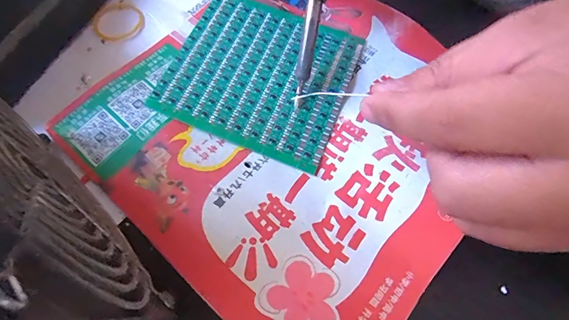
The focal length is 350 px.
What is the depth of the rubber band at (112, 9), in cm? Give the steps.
Endpoints: (91, 22), (144, 22)
Physical size ≈ 3.5 cm
Apparent size = 144 − 91 = 53 px
Depth = focal length × physical size / apparent size = 350 × 3.5 / 53 = 23.1 cm
